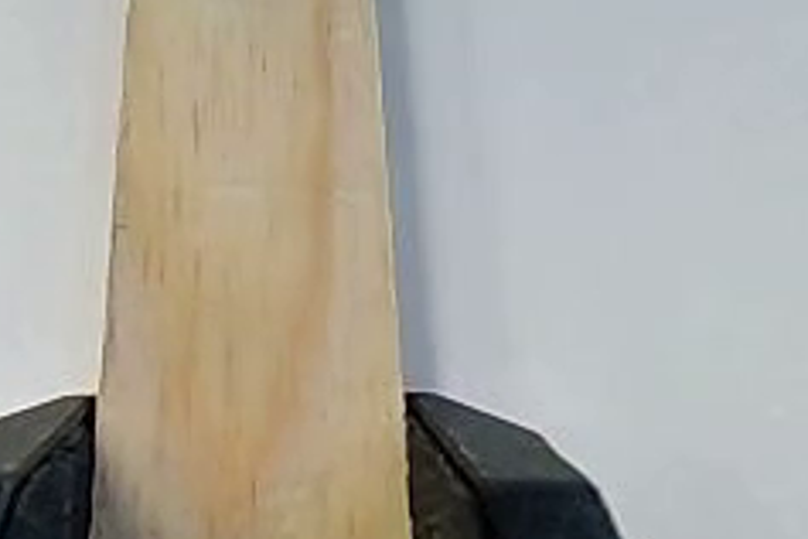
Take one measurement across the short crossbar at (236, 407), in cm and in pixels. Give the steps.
Real size ~ 2.8 cm
Edges: (101, 418), (404, 395)
Size in the image = sqrt((404 - 101)**2 + (418 - 395)**2) = 304 px
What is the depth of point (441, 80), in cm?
13.4
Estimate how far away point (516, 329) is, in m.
0.120
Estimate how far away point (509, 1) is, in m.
0.137
